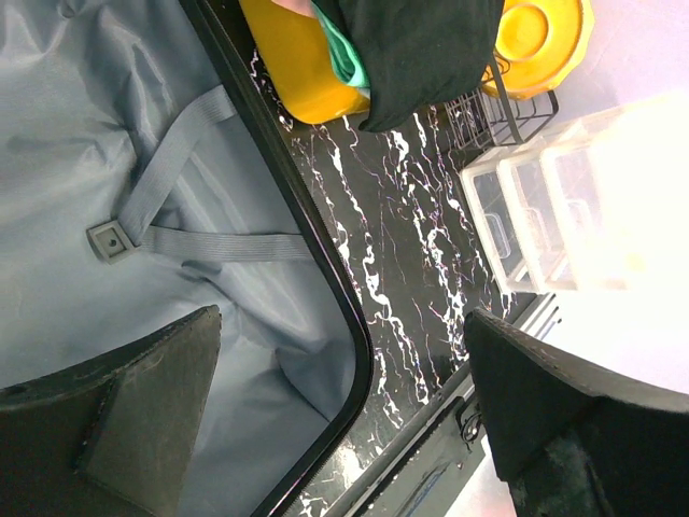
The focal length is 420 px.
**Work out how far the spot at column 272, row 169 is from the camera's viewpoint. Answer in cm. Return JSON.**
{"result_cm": 32.4}

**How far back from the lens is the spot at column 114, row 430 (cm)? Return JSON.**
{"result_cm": 8.1}

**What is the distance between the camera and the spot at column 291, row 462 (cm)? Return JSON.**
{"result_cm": 32.1}

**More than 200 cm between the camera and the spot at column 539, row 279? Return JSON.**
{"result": false}

